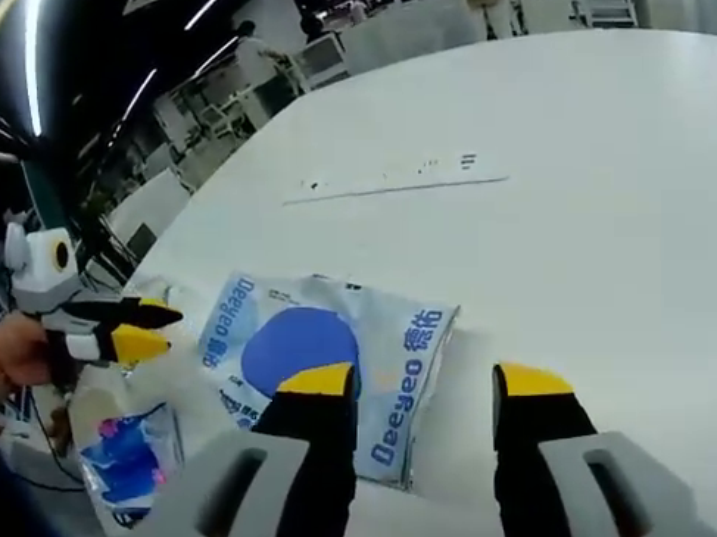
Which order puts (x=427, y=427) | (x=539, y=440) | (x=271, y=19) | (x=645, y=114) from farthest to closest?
(x=271, y=19) → (x=645, y=114) → (x=427, y=427) → (x=539, y=440)

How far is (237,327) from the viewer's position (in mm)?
254

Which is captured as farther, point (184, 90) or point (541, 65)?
point (184, 90)

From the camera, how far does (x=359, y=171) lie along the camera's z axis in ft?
1.188

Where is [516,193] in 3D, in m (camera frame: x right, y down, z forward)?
(0.125, -0.059, 0.220)

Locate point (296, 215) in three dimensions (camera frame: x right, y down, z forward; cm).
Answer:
(-7.5, -6.1, 36.3)

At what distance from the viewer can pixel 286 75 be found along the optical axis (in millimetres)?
3054

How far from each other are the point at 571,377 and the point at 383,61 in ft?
3.331

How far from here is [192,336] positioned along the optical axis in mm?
311

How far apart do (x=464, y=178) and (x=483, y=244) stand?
0.087m

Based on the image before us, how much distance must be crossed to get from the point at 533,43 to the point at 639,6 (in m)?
2.516

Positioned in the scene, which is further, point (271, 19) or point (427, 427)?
point (271, 19)

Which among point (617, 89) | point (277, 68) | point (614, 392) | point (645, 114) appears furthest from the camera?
point (277, 68)

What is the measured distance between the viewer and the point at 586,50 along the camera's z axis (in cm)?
33.9

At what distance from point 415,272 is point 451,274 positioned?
0.027 meters

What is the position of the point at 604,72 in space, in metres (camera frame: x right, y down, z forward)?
(0.344, -0.278, 0.272)

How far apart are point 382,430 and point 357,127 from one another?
0.457 metres

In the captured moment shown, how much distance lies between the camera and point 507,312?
16.6cm

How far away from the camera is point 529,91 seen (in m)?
0.318

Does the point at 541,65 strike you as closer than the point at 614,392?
No

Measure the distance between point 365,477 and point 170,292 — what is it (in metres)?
0.363

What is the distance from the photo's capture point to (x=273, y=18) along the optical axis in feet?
12.587

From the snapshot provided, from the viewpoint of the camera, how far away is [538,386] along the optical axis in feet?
0.280
